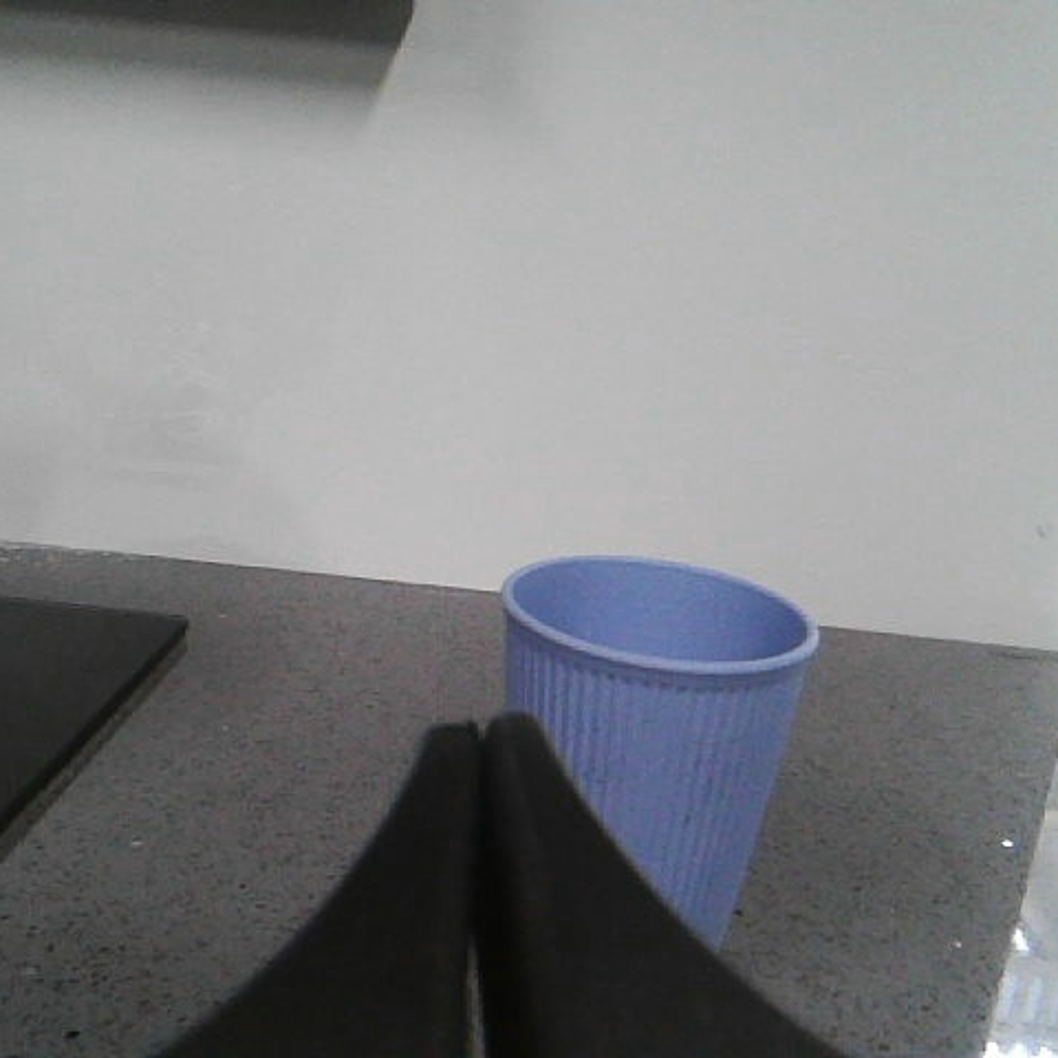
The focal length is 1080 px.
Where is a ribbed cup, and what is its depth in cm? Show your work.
Pixel: (660, 730)
Opposite edges: (508, 695), (774, 777)
Size in the image = √((774 - 508)² + (777 - 695)²) = 278 px
Physical size ≈ 7.0 cm
Depth = focal length · physical size / size in the image = 1080 · 7.0 / 278 = 27.2 cm
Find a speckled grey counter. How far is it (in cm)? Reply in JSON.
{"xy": [289, 772], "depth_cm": 40.0}
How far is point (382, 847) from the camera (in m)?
0.085
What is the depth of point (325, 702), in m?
0.461
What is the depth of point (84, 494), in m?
0.610
